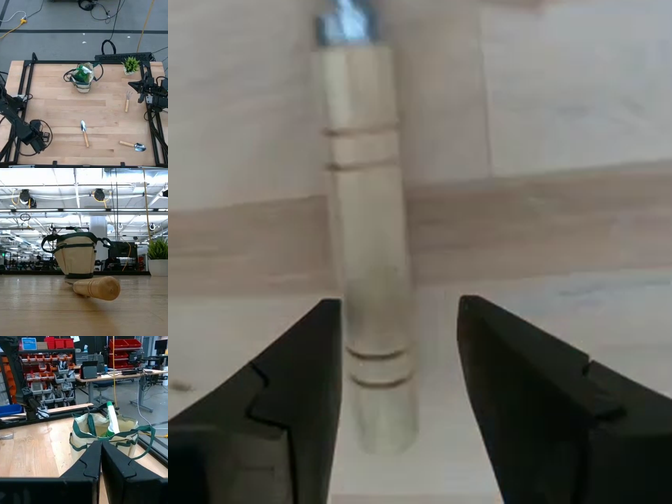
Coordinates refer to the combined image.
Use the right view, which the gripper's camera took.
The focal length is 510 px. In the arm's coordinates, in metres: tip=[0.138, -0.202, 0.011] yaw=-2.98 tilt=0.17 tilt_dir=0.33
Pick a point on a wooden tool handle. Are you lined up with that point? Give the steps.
Wooden tool handle: at (368, 253)
Where the gripper would land: (395, 315)
Offset right in the image ~ -0.006 m
Offset up in the image ~ 0.013 m
Image right, in the arm's axes = (cos(yaw), sin(yaw)) = (cos(-2.98), sin(-2.98)) = (-0.987, -0.161)
Image up, in the arm's axes = (-sin(yaw), cos(yaw)) = (0.161, -0.987)
Move = offset right * image right + offset up * image up = -0.006 * (-0.987, -0.161) + 0.013 * (0.161, -0.987) = (0.008, -0.012) m
New position = tip + move = (0.138, -0.202) + (0.008, -0.012) = (0.146, -0.214) m
Length of the move = sqrt(0.008**2 + (-0.012)**2) = 0.014 m
Lined up (within 0.02 m)? 0.014 < 0.02, so yes
